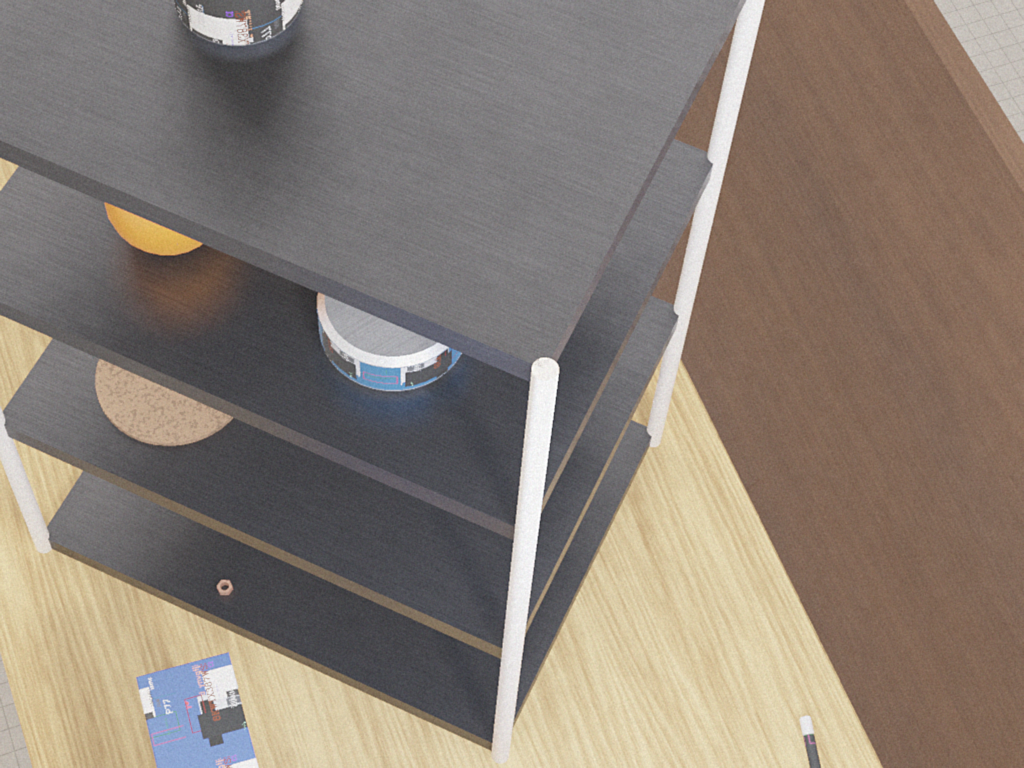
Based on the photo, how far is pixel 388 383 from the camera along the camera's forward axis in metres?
1.084

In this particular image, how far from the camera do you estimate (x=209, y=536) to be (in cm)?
143.4

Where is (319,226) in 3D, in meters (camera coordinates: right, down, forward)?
(-0.093, -0.076, 0.937)

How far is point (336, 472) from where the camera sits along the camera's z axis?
126.7 cm

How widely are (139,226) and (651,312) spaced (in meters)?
0.395

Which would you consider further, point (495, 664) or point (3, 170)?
point (3, 170)

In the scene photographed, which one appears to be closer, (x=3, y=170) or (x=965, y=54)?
(x=965, y=54)

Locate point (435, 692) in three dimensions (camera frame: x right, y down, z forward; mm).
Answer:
(-54, 219, 1381)

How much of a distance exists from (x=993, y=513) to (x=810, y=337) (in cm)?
30.3

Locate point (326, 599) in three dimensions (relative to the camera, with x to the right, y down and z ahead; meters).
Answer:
(-0.135, 0.157, 1.413)

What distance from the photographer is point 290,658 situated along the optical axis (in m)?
1.407

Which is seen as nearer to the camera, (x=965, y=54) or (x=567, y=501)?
(x=567, y=501)

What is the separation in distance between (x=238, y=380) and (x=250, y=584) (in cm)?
35.6

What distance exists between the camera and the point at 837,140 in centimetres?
155.0

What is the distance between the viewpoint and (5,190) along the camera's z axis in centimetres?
115.2

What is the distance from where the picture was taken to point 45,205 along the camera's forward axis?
45.18 inches

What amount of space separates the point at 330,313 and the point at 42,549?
0.461m

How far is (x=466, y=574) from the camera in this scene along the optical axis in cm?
123.5

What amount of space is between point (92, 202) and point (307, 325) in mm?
154

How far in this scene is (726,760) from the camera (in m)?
1.384

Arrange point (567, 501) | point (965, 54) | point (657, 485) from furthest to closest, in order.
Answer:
1. point (657, 485)
2. point (965, 54)
3. point (567, 501)

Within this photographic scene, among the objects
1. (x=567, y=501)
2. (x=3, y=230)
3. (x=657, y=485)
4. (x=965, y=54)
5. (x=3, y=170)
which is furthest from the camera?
(x=3, y=170)

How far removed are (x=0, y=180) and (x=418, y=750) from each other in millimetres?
600
